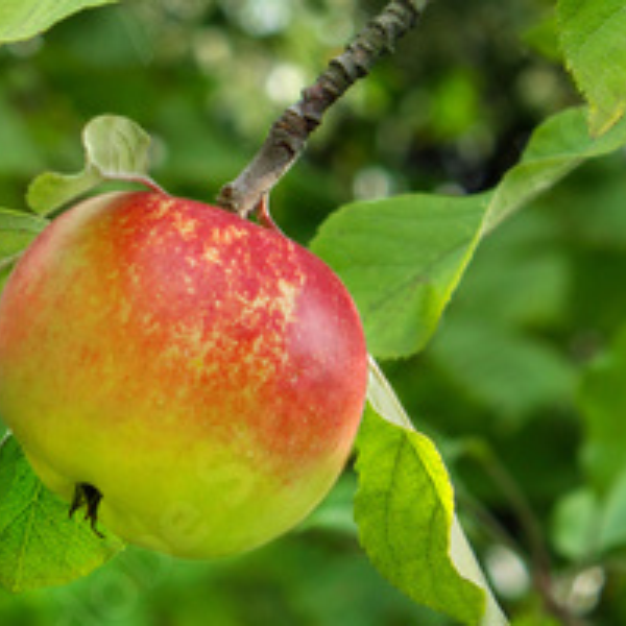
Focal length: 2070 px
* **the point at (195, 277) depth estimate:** 0.386 m
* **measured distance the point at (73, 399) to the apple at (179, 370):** 0.021 m
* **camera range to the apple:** 0.380 m
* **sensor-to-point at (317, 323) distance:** 0.393 m
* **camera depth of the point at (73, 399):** 0.384 m
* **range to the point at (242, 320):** 0.384 m
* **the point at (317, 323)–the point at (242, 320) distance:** 0.017 m
